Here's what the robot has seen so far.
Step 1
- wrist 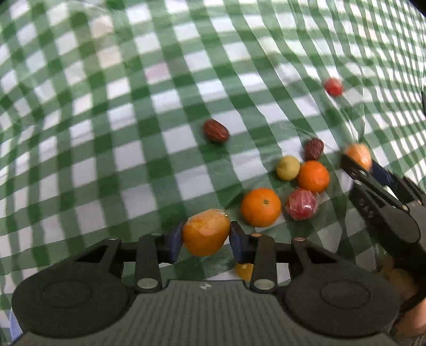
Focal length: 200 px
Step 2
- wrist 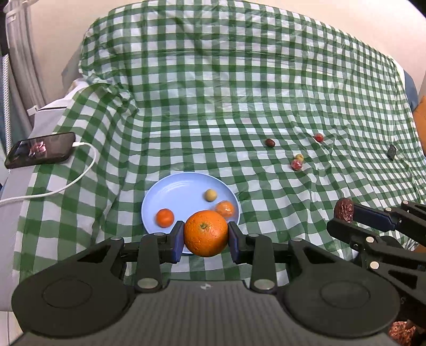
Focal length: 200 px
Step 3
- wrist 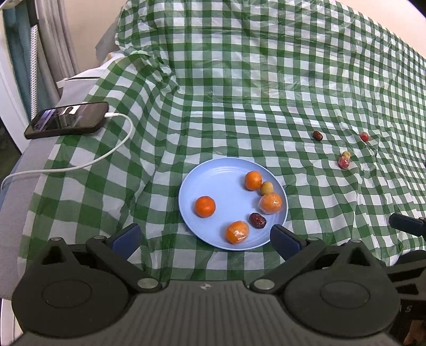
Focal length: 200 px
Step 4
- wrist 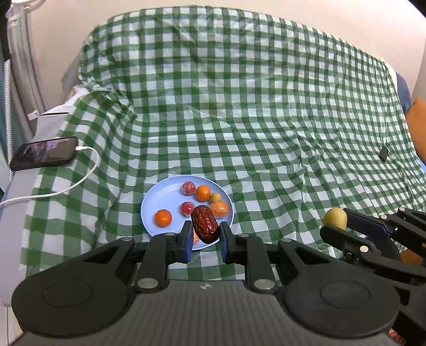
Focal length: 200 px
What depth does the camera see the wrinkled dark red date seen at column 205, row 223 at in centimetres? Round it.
15 cm

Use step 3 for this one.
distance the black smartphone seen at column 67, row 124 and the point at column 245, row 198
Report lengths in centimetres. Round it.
35 cm

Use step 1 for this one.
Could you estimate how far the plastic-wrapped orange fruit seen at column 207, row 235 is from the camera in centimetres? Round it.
12 cm

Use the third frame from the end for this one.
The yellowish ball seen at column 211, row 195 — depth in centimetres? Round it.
43 cm

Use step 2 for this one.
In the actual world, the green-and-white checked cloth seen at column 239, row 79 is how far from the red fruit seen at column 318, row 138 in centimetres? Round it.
36 cm

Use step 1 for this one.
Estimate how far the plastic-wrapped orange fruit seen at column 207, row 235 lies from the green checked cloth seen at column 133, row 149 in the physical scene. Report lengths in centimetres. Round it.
15 cm

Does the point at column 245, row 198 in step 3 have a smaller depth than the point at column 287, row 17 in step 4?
yes

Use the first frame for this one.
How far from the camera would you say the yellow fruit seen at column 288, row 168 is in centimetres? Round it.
20 cm

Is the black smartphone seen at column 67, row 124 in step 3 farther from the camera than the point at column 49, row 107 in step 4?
no

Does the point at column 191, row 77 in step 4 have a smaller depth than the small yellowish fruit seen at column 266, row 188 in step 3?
no

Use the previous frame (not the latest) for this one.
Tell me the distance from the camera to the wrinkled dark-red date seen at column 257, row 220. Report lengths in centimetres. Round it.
33 cm

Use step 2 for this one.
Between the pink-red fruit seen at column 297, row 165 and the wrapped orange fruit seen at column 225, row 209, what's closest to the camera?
the wrapped orange fruit

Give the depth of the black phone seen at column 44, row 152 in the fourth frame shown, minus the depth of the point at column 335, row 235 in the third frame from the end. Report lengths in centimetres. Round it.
15 cm

